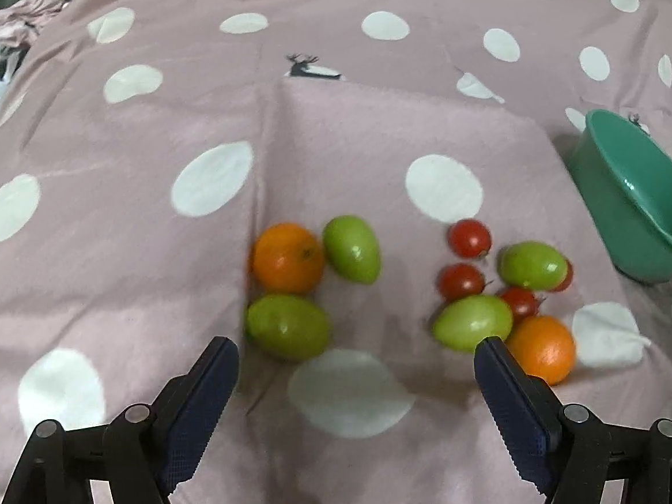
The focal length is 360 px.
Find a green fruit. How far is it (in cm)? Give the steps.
Location: (350, 242)
Edges: (343, 216), (360, 282)
Apparent size = sqrt((360 - 343)^2 + (282 - 216)^2) = 68 px
Real size ≈ 4.3 cm
Distance from the camera = focal length * real size / apparent size = 360 * 4.3 / 68 = 22.8 cm
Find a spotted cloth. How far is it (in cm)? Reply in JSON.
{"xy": [247, 65], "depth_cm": 35.2}
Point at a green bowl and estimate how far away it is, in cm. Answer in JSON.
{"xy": [654, 224], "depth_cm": 21.5}
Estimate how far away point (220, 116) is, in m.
0.278
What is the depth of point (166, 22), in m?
0.378
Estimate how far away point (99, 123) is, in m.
0.262
